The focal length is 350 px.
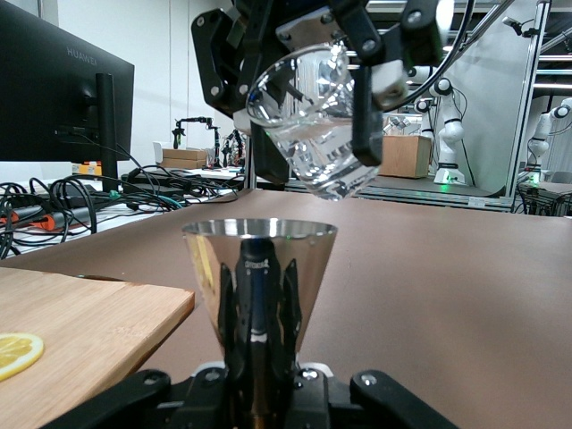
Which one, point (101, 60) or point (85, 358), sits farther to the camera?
point (101, 60)

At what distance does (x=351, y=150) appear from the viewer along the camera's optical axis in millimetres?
184

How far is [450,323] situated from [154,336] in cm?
28.8

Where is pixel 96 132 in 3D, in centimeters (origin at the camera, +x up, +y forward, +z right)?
(23.8, 95.8, -53.8)

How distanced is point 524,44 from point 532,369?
208.3 centimetres

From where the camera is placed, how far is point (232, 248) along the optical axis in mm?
98

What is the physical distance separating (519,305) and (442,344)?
17.2 centimetres

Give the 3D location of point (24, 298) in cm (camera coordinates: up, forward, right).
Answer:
(-7.4, 31.4, -24.2)

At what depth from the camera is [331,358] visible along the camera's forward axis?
28.5cm

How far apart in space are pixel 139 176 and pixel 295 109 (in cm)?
106.8

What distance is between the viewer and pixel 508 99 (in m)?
1.916

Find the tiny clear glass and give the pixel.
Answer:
[308, 126]

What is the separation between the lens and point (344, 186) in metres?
0.213

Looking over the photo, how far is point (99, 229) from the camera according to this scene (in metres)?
0.656

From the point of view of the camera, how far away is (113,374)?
0.747 ft

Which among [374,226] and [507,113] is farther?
[507,113]

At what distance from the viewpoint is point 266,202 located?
3.625ft

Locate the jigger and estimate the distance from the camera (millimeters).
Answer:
[259, 263], 99 millimeters

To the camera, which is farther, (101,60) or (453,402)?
(101,60)
